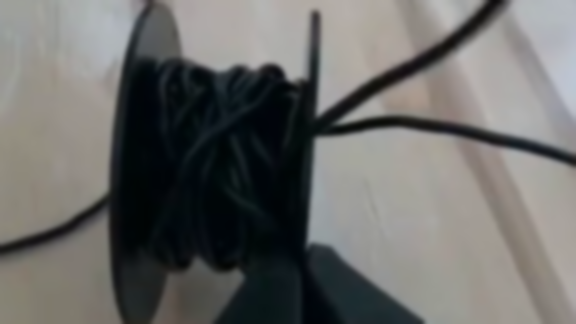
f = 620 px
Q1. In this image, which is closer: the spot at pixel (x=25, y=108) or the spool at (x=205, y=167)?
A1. spool at (x=205, y=167)

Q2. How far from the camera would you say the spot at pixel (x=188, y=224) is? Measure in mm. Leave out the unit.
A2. 125

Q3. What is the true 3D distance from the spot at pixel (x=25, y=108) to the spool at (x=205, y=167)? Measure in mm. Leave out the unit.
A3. 76

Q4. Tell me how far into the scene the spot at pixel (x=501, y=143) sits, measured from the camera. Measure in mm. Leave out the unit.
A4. 228

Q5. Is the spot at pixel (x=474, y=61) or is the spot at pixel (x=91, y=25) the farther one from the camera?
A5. spot at pixel (x=474, y=61)

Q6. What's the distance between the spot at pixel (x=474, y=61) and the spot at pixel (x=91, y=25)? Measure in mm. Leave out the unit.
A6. 152

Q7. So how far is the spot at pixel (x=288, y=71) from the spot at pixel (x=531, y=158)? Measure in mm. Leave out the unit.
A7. 95

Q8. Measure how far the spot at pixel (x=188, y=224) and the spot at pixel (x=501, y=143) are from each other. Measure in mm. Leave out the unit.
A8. 143

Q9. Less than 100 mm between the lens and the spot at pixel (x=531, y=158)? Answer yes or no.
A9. no

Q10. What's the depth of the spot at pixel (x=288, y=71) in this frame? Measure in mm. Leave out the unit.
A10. 217

